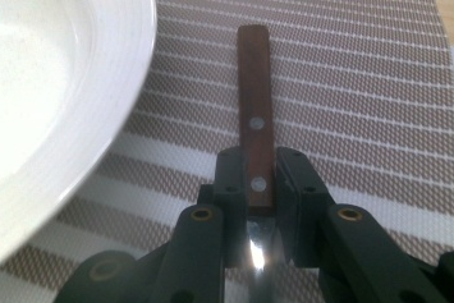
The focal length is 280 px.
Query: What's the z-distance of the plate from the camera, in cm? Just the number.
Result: 13.8
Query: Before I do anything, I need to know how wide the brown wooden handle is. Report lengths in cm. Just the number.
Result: 1.1
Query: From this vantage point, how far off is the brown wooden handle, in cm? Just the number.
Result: 12.1
